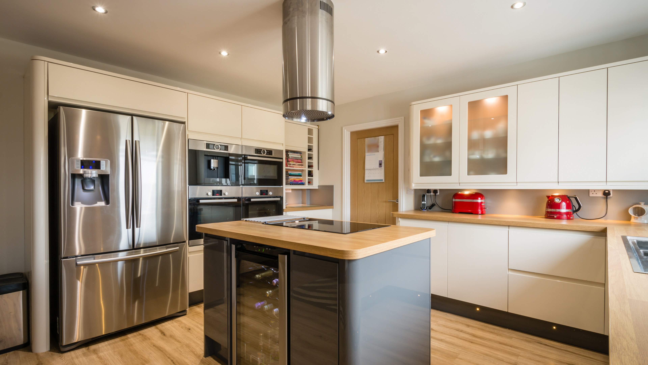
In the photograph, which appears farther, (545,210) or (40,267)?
(545,210)

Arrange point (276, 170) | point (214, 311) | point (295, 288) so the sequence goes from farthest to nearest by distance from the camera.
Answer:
point (276, 170) → point (214, 311) → point (295, 288)

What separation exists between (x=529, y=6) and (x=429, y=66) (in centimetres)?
103

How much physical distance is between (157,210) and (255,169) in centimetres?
111

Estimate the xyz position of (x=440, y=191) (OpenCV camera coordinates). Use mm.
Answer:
(1312, 105, 3316)

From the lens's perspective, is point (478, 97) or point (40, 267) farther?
point (478, 97)

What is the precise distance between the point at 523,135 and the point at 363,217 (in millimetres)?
2154

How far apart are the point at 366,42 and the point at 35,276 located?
2.99 metres

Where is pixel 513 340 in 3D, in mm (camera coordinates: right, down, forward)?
(1468, 1218, 2287)

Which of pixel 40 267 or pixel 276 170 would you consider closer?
pixel 40 267

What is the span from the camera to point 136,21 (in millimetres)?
2098

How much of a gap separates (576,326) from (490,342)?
60 cm

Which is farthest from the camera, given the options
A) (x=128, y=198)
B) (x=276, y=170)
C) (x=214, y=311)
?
(x=276, y=170)

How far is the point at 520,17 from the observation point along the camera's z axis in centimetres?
205

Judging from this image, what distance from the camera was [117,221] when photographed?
2314 mm

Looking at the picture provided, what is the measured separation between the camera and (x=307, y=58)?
182cm

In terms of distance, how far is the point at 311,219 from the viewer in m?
2.25

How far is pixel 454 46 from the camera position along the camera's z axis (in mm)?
2490

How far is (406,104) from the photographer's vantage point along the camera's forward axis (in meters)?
3.57

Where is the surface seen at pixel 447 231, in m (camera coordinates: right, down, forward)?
(1.15, 0.46, 2.76)

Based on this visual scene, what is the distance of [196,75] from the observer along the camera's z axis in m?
3.17

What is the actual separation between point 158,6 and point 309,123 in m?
2.70

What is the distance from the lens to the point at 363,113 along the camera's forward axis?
401 centimetres
